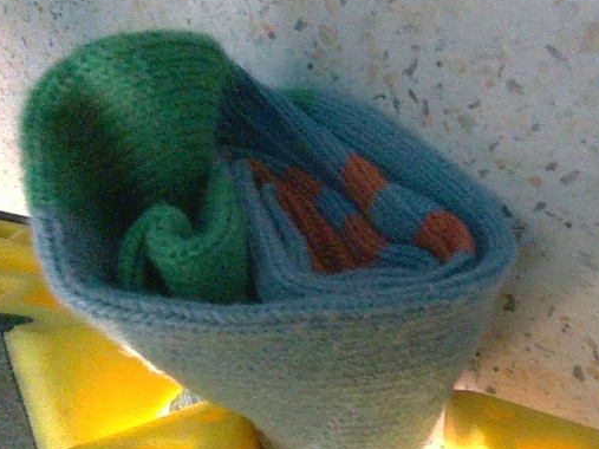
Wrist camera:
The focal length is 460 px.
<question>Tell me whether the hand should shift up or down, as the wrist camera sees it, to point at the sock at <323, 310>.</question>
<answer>up</answer>
